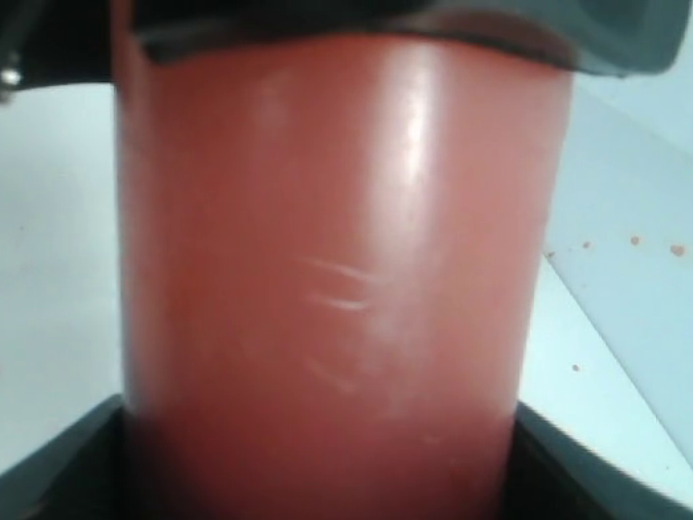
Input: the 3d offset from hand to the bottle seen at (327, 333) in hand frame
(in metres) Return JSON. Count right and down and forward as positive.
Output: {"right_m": 0.001, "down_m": -0.042, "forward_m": -0.030}
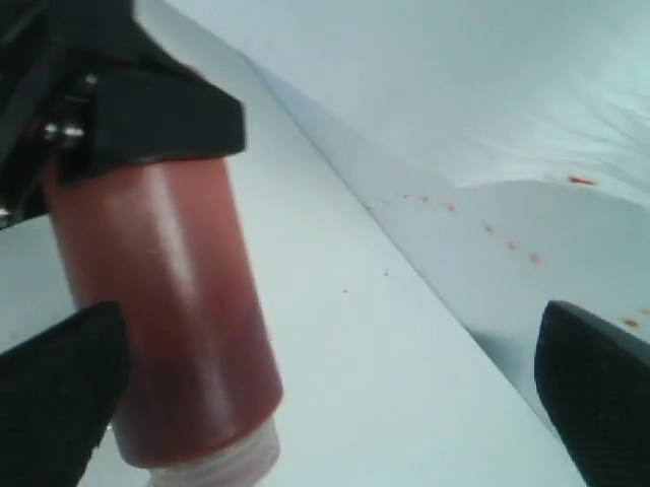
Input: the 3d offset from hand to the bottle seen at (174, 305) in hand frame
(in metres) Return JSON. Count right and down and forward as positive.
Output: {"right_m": -0.039, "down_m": -0.011, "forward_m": 0.009}
